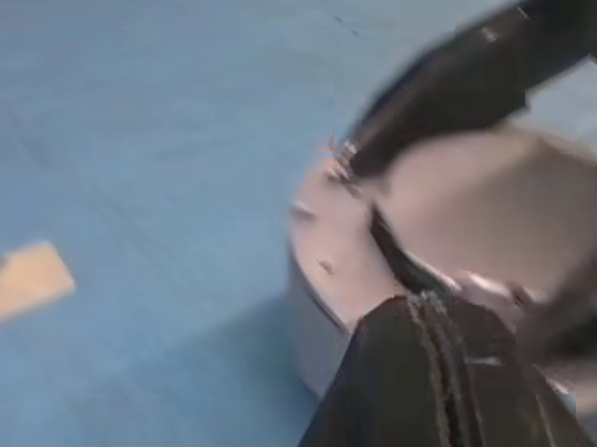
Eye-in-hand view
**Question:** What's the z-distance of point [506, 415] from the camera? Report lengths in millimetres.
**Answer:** 69 mm

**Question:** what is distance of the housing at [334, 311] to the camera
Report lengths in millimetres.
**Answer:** 136 mm

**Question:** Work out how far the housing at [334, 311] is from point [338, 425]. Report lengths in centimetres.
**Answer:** 6.5 cm

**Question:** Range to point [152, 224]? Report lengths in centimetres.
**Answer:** 22.6 cm

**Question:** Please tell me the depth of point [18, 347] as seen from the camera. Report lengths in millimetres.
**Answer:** 181 mm

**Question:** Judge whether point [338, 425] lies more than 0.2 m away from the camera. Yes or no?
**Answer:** no

